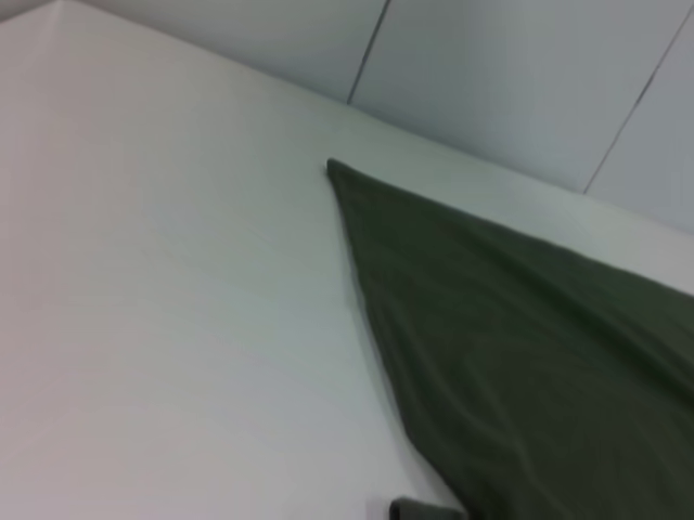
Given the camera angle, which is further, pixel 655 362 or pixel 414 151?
pixel 414 151

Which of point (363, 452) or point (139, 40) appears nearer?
point (363, 452)

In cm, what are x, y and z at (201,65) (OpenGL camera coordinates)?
(-16.3, 23.5, -78.2)

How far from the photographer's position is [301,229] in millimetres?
473

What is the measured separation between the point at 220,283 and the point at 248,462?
5.22 inches

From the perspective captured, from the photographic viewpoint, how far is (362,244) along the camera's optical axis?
488mm

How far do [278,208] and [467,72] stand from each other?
539mm

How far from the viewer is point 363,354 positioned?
1.148 ft

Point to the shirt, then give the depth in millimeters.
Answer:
[521,359], 417 millimeters

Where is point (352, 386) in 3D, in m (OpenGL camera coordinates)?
(0.006, -0.059, -0.319)

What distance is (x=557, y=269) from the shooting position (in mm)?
614

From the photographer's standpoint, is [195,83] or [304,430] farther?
[195,83]

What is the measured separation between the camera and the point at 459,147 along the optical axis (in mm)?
969

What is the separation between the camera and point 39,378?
0.25 meters

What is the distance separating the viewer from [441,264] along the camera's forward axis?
513mm

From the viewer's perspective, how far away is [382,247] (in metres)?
0.50

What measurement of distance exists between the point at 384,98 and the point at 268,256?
572mm

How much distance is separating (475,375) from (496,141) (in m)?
0.66
